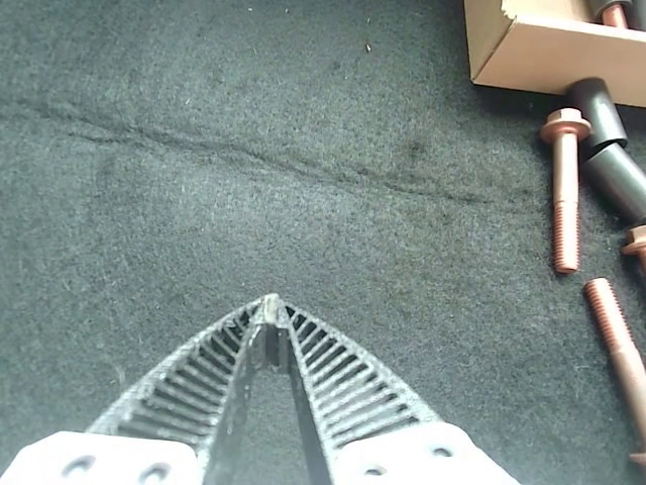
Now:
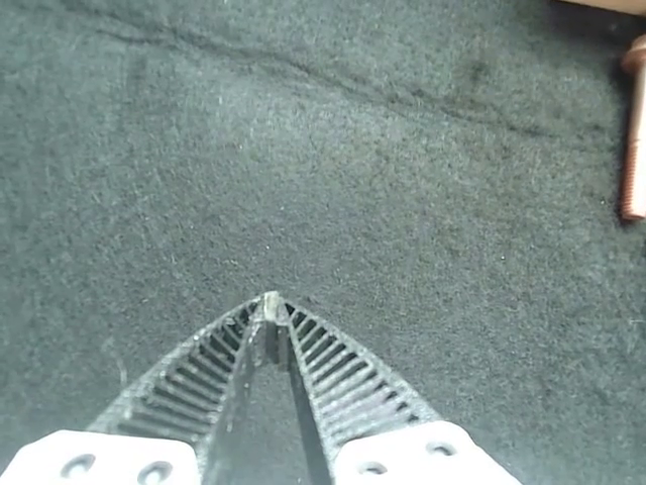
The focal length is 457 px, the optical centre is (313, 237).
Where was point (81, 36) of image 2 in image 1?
[54, 140]
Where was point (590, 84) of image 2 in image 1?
[516, 154]
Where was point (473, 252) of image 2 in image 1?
[424, 312]
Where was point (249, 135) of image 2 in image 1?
[210, 219]
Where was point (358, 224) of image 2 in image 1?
[315, 294]
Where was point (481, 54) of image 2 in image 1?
[417, 134]
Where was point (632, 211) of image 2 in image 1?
[564, 265]
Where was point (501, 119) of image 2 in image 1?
[439, 190]
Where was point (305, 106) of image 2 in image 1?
[261, 189]
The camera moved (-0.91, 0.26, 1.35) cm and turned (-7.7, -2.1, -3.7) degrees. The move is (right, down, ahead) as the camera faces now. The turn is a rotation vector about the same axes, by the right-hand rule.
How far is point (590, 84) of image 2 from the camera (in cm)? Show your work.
Same point in image 1: (516, 154)
Lens distortion: small
Corrected for the turn = (516, 154) rotated by (7.7, 2.1, 3.7) degrees = (551, 101)
Disparity in x = 551 - 590 = -39 px
Pixels from centre = 551 - 313 = 238 px
Depth = (focal length * move right - pixels from centre * move ahead) / disparity = (457 * (-0.91) - 238 * 1.35) / (-39) = (-415.87 - 321.3) / (-39) = -737.17 / (-39) = 18.9 cm
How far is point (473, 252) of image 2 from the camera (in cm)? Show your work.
Same point in image 1: (424, 312)
Lens distortion: small
Corrected for the turn = (424, 312) rotated by (7.7, 2.1, 3.7) degrees = (437, 258)
Disparity in x = 437 - 473 = -36 px
Pixels from centre = 437 - 313 = 124 px
Depth = (focal length * move right - pixels from centre * move ahead) / disparity = (457 * (-0.91) - 124 * 1.35) / (-36) = (-415.87 - 167.4) / (-36) = -583.27 / (-36) = 16.2 cm
